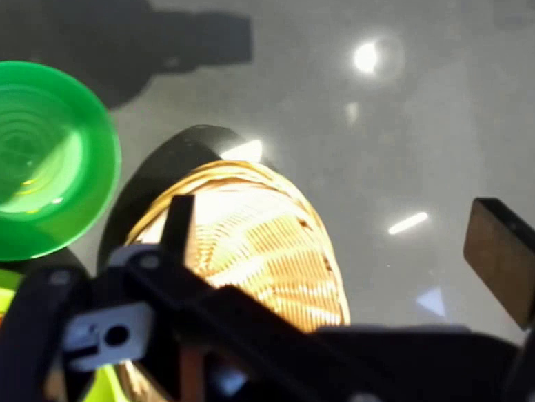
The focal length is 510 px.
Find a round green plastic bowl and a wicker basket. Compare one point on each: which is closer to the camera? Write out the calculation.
Round green plastic bowl: at (12, 152), depth ≈ 33.8 cm
Wicker basket: at (260, 249), depth ≈ 40.3 cm
Depths: 33.8 < 40.3
Answer: round green plastic bowl
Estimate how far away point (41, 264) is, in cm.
36.1
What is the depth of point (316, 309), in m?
0.40
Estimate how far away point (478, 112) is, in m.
0.51
